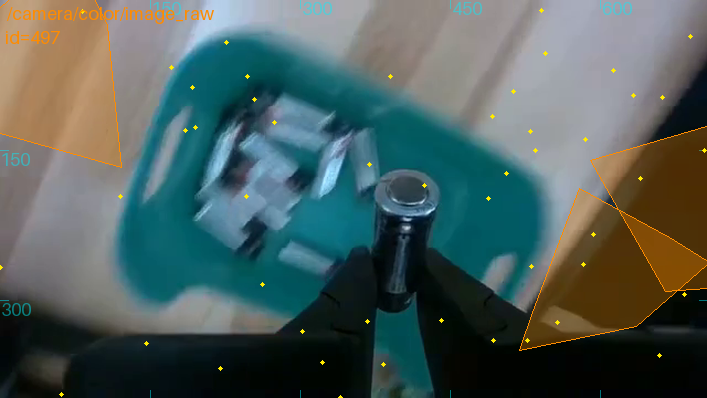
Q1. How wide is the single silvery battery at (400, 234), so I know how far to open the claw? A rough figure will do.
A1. 12 mm

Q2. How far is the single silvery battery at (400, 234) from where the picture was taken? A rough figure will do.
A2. 78 mm

